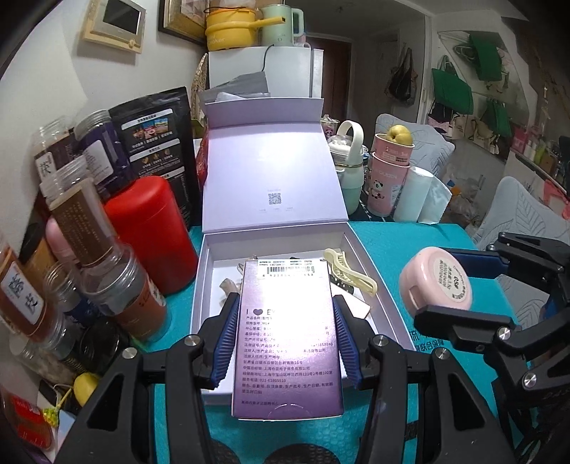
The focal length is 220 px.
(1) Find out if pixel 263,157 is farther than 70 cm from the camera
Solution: No
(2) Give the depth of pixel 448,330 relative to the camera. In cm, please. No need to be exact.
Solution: 8 cm
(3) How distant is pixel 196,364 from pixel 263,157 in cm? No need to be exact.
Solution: 34 cm
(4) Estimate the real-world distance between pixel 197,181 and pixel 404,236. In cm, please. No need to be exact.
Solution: 40 cm
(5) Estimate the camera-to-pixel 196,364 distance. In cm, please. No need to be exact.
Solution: 7 cm
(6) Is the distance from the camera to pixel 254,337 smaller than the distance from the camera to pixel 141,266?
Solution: Yes
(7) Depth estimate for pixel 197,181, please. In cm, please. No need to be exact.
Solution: 36 cm
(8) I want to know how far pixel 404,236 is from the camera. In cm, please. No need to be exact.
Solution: 38 cm
